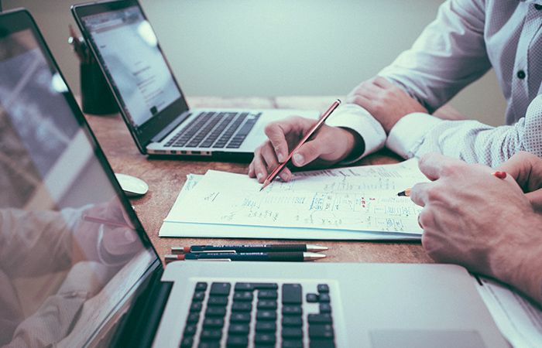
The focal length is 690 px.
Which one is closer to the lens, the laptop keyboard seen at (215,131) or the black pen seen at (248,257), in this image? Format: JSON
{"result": "black pen"}
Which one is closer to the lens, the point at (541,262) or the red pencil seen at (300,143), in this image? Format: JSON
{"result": "point at (541,262)"}
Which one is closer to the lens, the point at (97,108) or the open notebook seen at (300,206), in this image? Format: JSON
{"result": "open notebook seen at (300,206)"}
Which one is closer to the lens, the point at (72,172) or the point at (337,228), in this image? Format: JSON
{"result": "point at (72,172)"}
